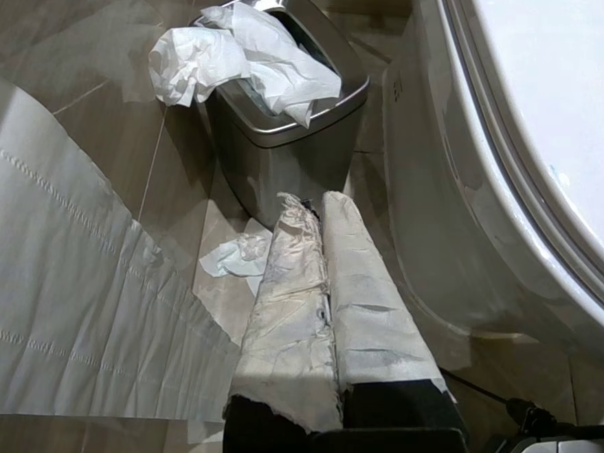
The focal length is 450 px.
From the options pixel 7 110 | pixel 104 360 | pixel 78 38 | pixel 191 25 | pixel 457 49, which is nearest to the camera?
pixel 7 110

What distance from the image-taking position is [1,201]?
5.18 inches

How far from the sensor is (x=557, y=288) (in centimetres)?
33.4

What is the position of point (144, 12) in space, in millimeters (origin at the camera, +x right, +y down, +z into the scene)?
(-154, -209, 428)

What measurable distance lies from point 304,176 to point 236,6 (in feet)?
0.810

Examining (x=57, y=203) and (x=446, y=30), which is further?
(x=446, y=30)

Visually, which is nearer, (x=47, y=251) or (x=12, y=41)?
(x=47, y=251)

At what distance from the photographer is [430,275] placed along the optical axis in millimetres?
692

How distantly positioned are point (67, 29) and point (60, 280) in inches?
8.24

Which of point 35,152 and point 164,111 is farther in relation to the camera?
point 164,111

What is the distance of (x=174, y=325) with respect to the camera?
338 millimetres

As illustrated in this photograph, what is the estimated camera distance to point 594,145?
0.331m

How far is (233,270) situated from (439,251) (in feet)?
1.115

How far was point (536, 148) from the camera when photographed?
0.328 metres

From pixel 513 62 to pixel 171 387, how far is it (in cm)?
37.3

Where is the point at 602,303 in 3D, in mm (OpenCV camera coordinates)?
(205, 53, 314)

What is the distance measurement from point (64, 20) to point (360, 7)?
2.881ft

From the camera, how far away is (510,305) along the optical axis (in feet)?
1.531

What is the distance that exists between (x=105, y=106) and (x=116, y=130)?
35 millimetres

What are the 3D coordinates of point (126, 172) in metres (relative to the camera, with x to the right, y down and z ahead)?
(-0.174, -0.053, 0.431)

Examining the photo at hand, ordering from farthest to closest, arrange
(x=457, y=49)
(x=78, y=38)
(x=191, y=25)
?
(x=191, y=25) > (x=457, y=49) > (x=78, y=38)

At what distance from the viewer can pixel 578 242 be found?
309mm

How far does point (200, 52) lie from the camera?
54.6 cm
